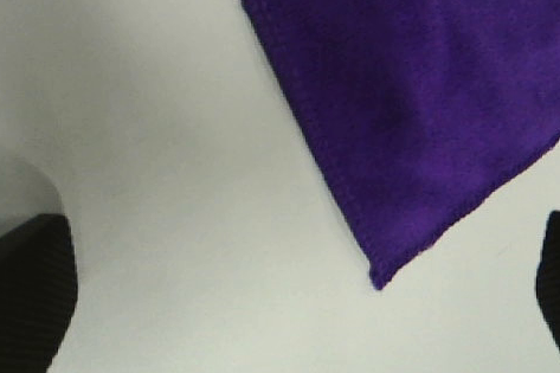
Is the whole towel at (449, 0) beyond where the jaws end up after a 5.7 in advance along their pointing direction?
No
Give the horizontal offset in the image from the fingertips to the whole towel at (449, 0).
Right 1.7 in
